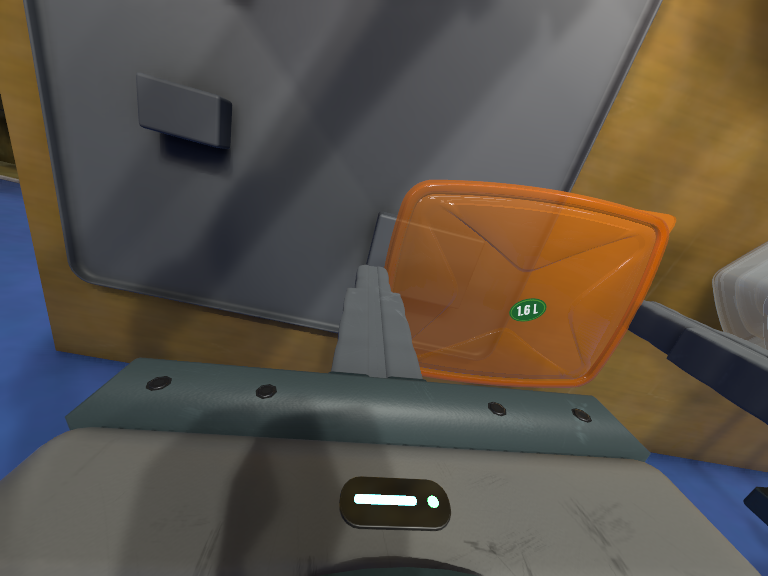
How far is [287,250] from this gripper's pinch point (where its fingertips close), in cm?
12.7

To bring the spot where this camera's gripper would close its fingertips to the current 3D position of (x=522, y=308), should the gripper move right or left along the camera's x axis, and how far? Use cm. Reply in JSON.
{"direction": "right", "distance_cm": 11.4}

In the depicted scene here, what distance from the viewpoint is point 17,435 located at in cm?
24.8

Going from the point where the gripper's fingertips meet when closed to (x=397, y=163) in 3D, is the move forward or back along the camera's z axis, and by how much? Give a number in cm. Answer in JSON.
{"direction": "forward", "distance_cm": 5.5}

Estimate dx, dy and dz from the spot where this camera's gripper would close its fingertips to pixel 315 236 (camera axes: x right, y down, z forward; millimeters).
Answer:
(-60, -47, 79)

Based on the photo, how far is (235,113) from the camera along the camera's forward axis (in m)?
0.244

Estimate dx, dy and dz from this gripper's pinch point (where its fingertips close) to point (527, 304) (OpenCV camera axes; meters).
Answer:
(0.118, 0.017, 0.005)

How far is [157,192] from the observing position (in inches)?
10.47

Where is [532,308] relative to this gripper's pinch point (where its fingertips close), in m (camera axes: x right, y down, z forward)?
(0.122, 0.020, 0.006)

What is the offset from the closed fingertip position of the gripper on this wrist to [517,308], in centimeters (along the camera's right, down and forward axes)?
(11.1, 2.0, 0.6)

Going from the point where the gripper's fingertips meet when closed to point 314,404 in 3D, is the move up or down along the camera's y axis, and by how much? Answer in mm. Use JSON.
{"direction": "down", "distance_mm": 32}

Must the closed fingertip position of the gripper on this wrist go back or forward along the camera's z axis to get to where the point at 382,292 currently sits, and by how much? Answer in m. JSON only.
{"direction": "back", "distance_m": 0.048}

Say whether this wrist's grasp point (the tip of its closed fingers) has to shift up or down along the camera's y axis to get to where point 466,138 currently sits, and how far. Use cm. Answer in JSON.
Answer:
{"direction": "up", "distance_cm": 13.1}

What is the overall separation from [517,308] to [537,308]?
15 mm

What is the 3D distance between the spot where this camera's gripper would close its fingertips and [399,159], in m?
0.128

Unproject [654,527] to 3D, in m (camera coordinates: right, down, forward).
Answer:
(0.049, 0.043, 0.051)

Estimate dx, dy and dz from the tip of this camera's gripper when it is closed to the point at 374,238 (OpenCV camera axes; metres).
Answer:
(0.001, -0.042, 0.058)

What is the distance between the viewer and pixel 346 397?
0.229 ft
